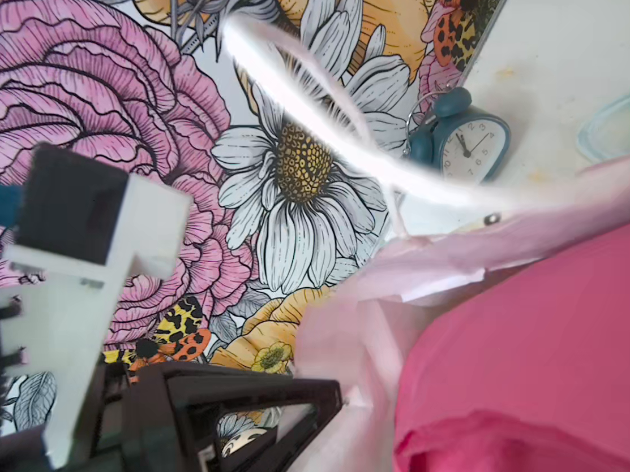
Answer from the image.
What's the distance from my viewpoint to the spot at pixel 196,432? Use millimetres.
147 mm
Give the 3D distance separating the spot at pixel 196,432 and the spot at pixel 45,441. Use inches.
1.8 in
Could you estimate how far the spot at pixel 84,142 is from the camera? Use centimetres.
37.3 cm
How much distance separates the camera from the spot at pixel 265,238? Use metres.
0.491 m
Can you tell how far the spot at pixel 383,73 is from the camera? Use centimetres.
47.8 cm
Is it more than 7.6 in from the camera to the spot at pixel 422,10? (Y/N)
Y
